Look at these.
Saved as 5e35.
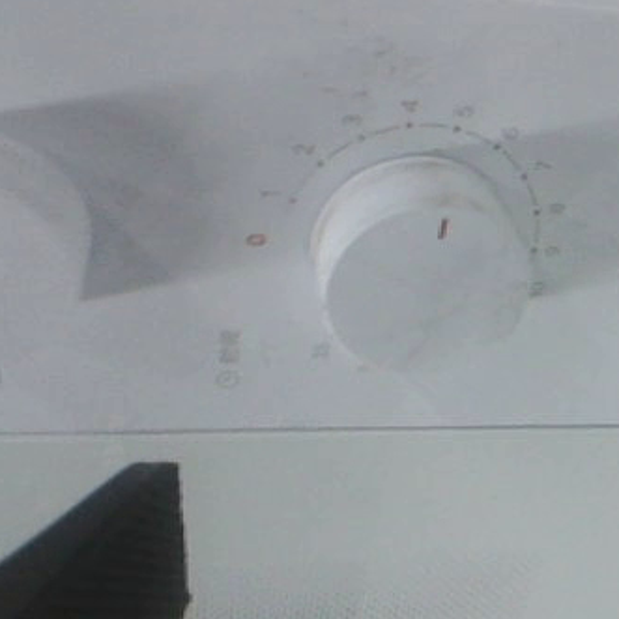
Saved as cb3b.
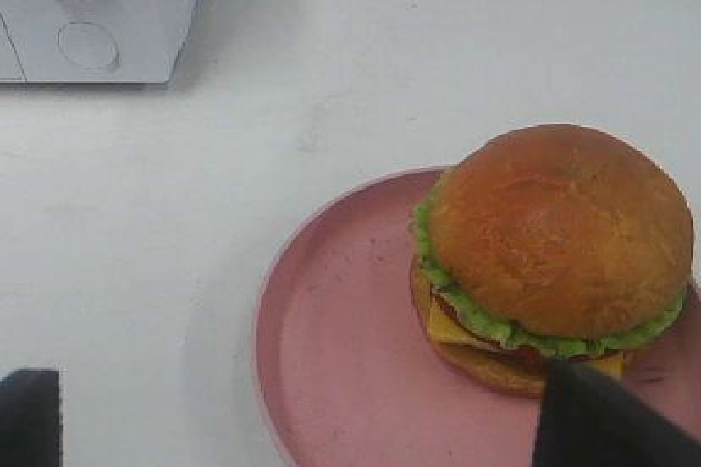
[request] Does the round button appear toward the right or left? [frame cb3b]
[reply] left
